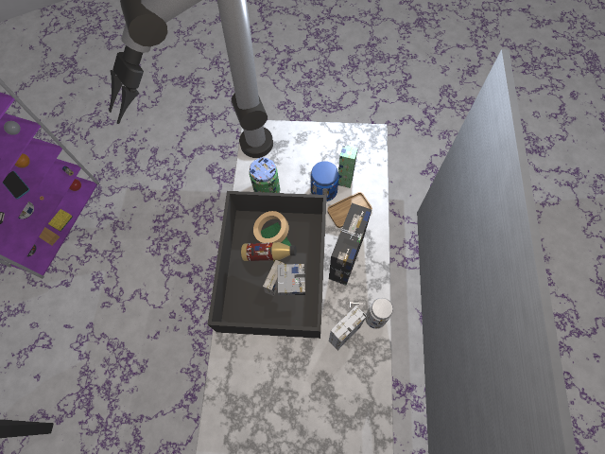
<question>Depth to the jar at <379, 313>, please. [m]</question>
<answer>1.11 meters</answer>
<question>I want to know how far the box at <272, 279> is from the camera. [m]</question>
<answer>1.22 meters</answer>
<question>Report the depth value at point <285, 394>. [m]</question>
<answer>1.17 meters</answer>
